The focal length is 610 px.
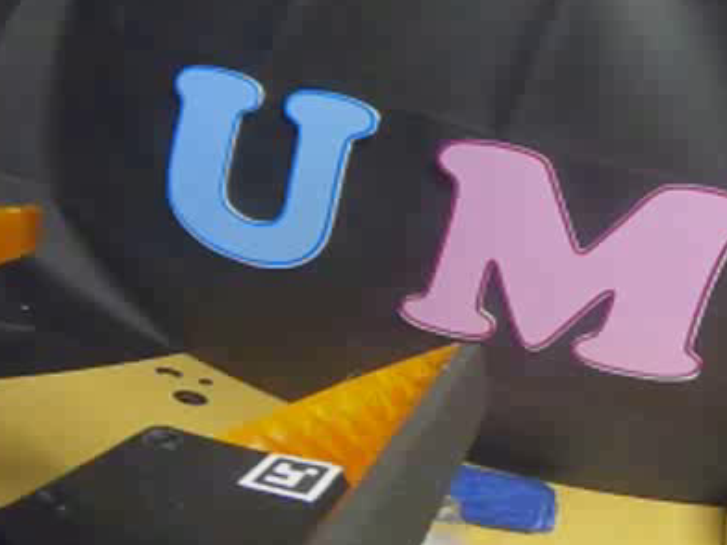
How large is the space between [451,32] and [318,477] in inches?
29.22

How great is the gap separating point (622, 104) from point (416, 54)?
0.921 ft

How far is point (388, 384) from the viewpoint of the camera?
14.1 centimetres

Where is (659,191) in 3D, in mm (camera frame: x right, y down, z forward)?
(338, -104, 636)

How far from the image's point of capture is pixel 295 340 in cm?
90.0

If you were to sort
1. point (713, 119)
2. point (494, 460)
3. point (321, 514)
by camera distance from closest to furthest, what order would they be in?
point (321, 514), point (713, 119), point (494, 460)

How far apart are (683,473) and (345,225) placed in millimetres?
595

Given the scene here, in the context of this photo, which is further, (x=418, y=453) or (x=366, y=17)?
(x=366, y=17)

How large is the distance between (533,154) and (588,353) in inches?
11.42

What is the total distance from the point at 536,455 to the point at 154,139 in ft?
2.47

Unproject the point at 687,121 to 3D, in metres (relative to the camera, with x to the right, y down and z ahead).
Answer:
(0.363, -0.196, 0.602)

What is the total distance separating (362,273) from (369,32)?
36.7 cm

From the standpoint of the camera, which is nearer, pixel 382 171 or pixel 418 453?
pixel 418 453

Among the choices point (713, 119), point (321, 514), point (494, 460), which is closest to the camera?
point (321, 514)

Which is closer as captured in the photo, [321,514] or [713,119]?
[321,514]

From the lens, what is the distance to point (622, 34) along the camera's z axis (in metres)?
0.61

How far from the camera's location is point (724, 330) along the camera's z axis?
63.6 centimetres

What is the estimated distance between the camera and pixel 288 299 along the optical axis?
34.88 inches

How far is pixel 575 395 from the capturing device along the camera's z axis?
0.74 m

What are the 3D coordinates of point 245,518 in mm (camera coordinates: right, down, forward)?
(-21, 40, 83)

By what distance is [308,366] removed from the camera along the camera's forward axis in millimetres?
907

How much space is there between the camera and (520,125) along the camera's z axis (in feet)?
2.30

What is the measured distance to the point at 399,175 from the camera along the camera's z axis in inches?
31.20
